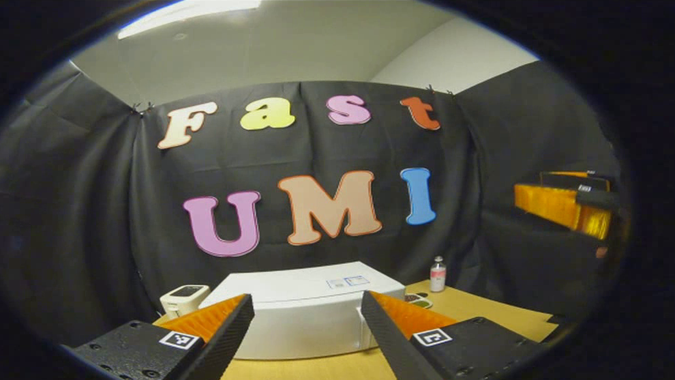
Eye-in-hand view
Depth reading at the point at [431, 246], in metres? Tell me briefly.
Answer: Maybe 0.668 m.
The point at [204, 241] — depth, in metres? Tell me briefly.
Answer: It's 0.530 m away.
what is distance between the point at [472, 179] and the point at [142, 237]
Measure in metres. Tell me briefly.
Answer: Around 1.224 m.
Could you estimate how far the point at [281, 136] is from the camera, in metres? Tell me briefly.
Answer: Roughly 0.609 m from the viewpoint.
